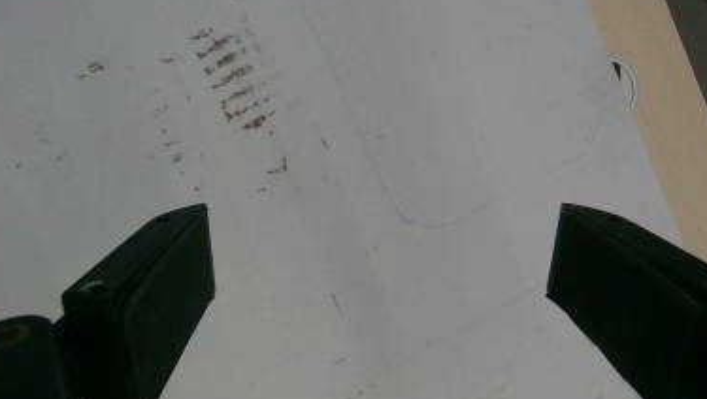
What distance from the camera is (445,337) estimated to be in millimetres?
287

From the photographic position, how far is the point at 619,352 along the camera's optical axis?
78 mm

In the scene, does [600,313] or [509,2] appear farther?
[509,2]

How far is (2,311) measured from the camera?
0.24m

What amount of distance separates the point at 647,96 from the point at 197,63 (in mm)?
342

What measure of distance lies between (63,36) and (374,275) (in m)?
0.25

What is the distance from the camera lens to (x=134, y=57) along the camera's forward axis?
251 mm

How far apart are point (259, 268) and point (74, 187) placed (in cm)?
12.3

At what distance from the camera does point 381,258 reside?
0.916 feet

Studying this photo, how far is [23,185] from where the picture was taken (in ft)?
0.78

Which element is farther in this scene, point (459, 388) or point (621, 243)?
point (459, 388)

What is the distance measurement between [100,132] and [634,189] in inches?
14.90

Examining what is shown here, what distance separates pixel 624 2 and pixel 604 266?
0.34m

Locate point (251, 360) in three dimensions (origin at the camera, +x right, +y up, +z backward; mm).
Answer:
(-66, -105, -263)

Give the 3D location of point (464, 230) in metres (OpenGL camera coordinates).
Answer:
(0.078, -0.022, -0.290)

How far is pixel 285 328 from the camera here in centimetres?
26.7

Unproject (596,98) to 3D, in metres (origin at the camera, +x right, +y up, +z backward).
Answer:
(0.183, 0.076, -0.312)

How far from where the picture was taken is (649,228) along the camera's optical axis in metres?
0.32

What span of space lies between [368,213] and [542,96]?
156 mm

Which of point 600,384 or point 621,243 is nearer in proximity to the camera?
point 621,243

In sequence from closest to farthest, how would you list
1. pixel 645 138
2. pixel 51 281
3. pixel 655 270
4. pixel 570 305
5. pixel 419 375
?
pixel 655 270
pixel 570 305
pixel 51 281
pixel 419 375
pixel 645 138

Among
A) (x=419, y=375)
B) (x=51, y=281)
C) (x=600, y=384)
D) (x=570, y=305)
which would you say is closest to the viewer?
(x=570, y=305)

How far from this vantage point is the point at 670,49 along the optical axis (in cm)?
33.7
